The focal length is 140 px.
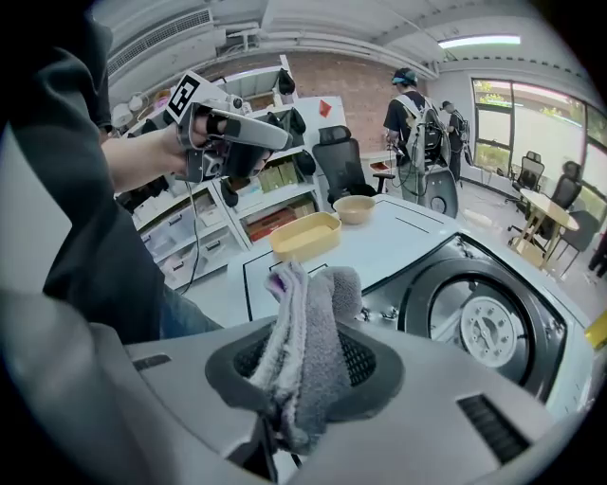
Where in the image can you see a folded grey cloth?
(305,328)

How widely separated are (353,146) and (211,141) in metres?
1.639

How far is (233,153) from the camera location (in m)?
0.166

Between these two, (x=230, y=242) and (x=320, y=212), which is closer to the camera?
(x=320, y=212)

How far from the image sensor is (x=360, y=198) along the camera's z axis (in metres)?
0.420

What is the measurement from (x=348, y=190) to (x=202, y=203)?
5.353 feet

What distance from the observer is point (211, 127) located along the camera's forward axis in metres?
0.120

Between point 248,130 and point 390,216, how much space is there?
41.0cm

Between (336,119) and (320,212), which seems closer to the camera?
(320,212)

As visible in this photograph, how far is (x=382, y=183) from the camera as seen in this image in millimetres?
1323

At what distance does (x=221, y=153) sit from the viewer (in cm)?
16.1

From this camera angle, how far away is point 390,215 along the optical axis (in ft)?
1.290

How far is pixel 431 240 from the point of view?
27.6 centimetres

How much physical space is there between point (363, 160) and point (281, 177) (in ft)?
4.121

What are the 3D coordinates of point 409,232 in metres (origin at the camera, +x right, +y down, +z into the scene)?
(0.258, -0.031, 0.316)

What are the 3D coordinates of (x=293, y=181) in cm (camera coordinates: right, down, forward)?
(-16.0, -80.2, 172.9)

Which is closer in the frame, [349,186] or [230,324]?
[230,324]

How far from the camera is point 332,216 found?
0.366m
